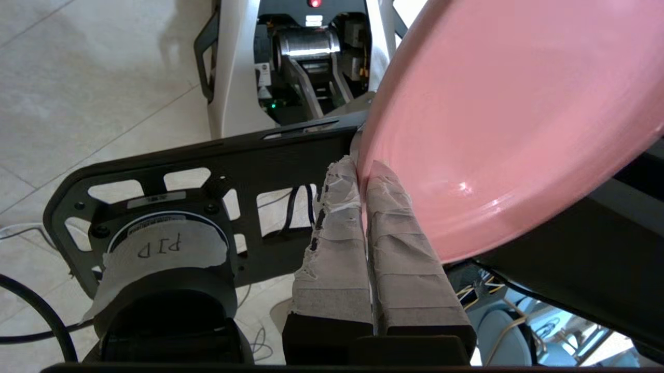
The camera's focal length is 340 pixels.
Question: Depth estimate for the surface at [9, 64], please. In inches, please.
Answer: 33.9 inches

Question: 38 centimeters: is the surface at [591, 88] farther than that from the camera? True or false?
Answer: false

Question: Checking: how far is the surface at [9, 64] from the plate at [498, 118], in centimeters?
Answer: 118.4 centimeters

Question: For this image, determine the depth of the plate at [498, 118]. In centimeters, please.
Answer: 17.7 centimeters

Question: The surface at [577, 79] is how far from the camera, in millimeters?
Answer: 177 millimeters

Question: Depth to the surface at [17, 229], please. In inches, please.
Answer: 42.0 inches

